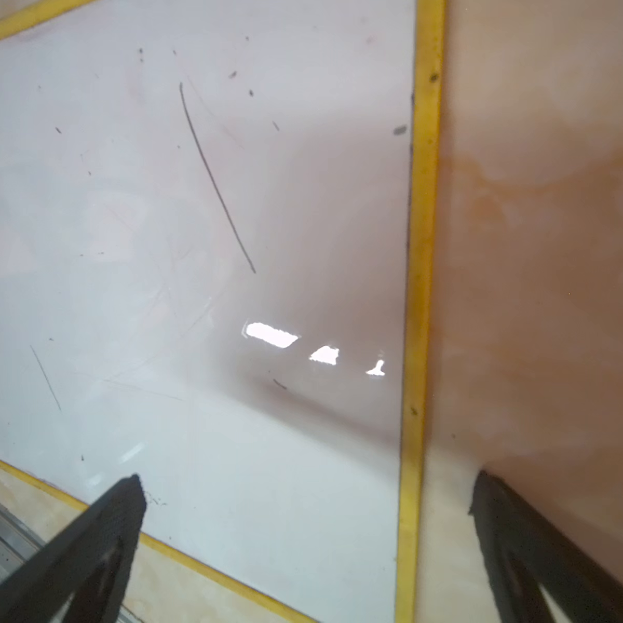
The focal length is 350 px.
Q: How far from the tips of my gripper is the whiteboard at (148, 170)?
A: about 11.0 cm
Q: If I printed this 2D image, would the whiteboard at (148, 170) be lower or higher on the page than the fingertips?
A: higher
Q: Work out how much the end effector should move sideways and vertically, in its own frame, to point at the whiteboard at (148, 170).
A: 5.3 cm to the left, then 7.3 cm up
